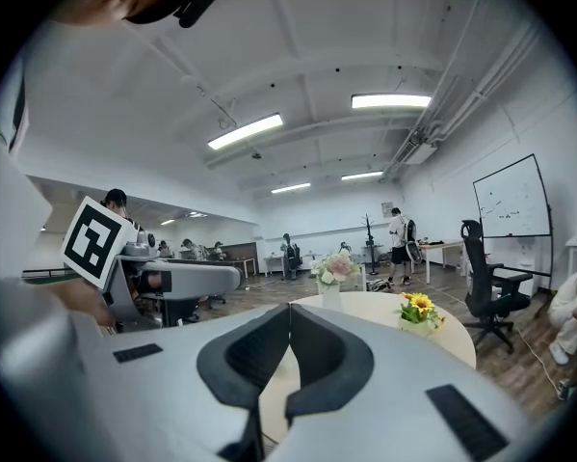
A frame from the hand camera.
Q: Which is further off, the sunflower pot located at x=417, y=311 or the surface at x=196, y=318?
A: surface at x=196, y=318
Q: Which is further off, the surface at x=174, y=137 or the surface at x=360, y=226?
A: surface at x=360, y=226
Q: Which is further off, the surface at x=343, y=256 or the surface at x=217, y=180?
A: surface at x=217, y=180
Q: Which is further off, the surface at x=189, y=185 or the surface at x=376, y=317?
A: surface at x=189, y=185
